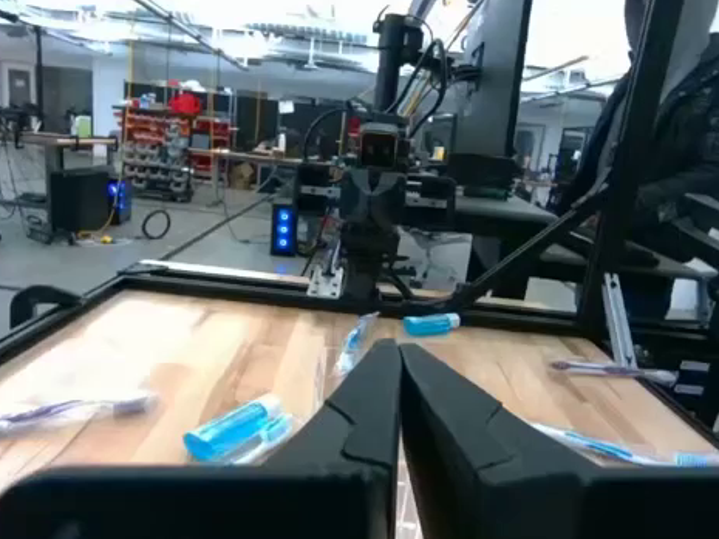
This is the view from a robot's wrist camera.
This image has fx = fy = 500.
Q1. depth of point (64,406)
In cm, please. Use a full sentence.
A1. Point (64,406) has a depth from the camera of 35.4 centimetres.

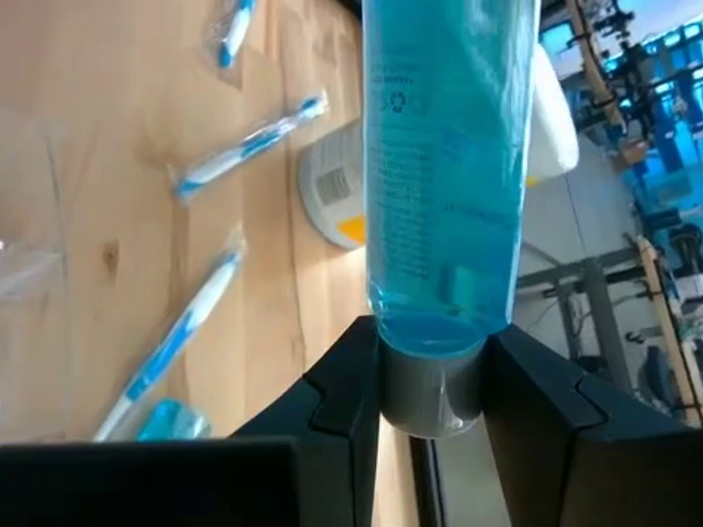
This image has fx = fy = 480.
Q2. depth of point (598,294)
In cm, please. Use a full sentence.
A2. Point (598,294) has a depth from the camera of 264.5 centimetres.

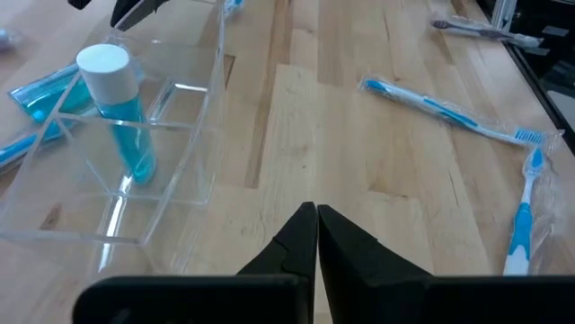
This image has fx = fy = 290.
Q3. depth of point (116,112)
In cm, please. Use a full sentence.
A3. Point (116,112) has a depth from the camera of 14.6 centimetres.

